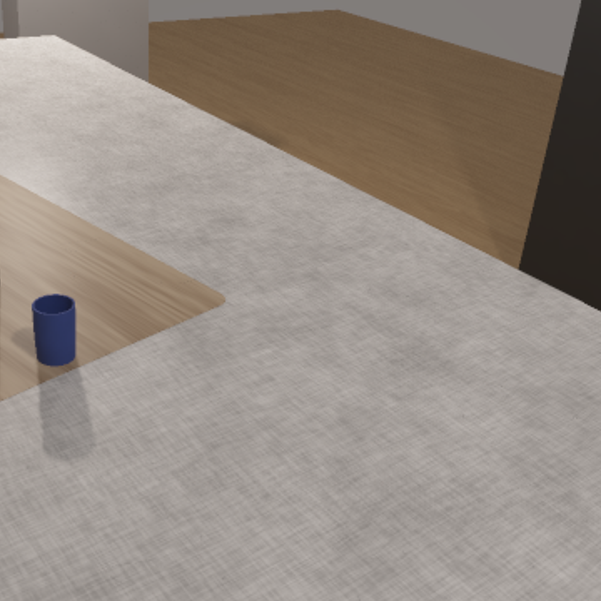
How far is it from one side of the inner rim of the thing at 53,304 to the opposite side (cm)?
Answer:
2.9 cm
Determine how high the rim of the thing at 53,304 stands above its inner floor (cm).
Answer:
4.4 cm
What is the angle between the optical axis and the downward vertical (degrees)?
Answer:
61°
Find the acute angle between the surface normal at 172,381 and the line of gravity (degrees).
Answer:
0°
